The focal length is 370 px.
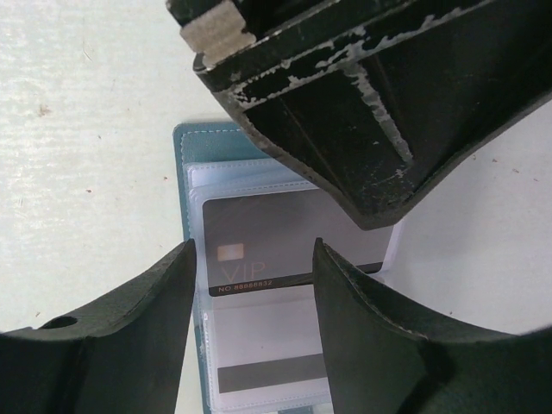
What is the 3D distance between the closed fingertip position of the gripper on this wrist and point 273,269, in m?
0.02

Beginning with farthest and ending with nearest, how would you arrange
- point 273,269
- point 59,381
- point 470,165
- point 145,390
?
point 470,165
point 273,269
point 145,390
point 59,381

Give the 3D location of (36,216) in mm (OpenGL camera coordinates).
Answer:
(-104, -4, -156)

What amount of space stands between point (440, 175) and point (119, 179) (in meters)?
0.13

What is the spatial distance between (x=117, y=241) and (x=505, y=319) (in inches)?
9.00

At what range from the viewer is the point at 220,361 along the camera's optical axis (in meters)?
0.17

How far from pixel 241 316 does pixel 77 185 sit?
0.09 metres

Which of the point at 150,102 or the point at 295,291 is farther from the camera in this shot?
the point at 295,291

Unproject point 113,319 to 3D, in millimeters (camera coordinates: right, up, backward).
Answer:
(-33, -23, -73)

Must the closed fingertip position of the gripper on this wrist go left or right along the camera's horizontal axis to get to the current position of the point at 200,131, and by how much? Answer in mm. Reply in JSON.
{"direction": "left", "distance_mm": 23}

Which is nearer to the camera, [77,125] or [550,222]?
[77,125]

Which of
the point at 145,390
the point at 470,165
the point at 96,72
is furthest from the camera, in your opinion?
the point at 470,165

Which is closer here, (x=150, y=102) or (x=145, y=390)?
(x=145, y=390)

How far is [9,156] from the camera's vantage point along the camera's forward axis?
0.479 ft

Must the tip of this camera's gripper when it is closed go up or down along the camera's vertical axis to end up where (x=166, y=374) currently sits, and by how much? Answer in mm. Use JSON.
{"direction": "down", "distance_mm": 28}

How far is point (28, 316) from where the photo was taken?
16.8 cm

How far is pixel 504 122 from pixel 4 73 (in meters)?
0.17

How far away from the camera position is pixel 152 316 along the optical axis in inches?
3.29

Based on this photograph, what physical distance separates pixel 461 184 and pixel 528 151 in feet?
0.13

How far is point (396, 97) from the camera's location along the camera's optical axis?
0.260 feet

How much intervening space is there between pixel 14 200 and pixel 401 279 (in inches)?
7.59

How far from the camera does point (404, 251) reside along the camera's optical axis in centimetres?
20.1

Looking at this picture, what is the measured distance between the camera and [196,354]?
19.3 cm

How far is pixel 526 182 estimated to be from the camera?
20.4 centimetres

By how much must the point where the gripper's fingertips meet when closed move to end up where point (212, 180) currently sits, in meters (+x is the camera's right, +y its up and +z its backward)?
(-0.017, 0.028, -0.002)

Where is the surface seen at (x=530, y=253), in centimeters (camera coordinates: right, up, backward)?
(14.6, -2.7, -22.0)

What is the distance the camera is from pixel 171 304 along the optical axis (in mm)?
101
